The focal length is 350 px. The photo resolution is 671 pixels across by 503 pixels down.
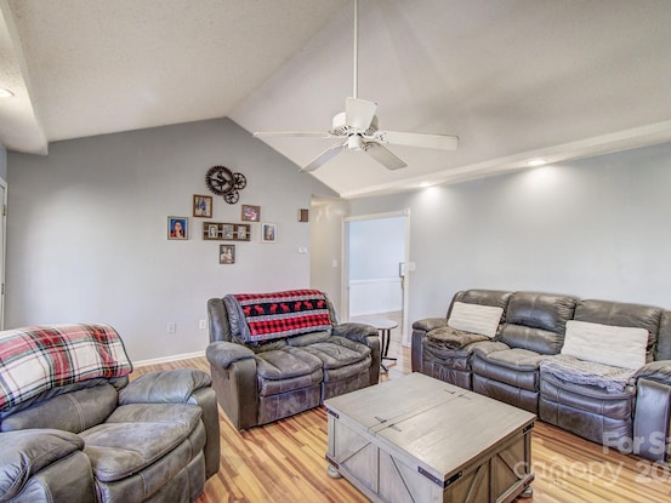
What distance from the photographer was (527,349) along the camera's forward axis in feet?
10.9

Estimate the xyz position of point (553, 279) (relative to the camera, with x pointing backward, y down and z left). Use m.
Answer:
(-3.67, 0.29, -2.31)

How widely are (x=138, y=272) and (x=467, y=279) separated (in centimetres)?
407

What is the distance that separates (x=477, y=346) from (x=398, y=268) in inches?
200

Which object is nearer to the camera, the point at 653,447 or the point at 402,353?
the point at 653,447

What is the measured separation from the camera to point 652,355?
9.06 ft

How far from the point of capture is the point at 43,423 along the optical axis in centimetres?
176

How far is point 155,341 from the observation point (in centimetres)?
438

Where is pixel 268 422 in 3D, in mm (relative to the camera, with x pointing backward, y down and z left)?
(-2867, 1400, 544)

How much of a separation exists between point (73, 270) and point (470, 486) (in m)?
4.28

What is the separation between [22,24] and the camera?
69.6 inches

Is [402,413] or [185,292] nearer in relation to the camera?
[402,413]

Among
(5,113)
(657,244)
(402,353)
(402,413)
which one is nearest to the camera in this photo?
(402,413)

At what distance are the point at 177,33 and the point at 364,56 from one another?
58.0 inches

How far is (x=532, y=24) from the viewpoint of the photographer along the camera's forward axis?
232cm

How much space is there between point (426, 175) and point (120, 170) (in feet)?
12.2

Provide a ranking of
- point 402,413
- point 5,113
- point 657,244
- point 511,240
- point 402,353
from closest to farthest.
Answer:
1. point 402,413
2. point 5,113
3. point 657,244
4. point 511,240
5. point 402,353

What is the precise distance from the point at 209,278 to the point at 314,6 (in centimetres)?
345

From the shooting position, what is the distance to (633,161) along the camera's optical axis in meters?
3.14

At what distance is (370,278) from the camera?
7.84m

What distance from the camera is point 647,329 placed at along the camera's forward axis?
2831mm

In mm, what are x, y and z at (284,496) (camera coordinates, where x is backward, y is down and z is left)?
(-2039, 1427, 296)

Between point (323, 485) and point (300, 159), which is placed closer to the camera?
point (323, 485)
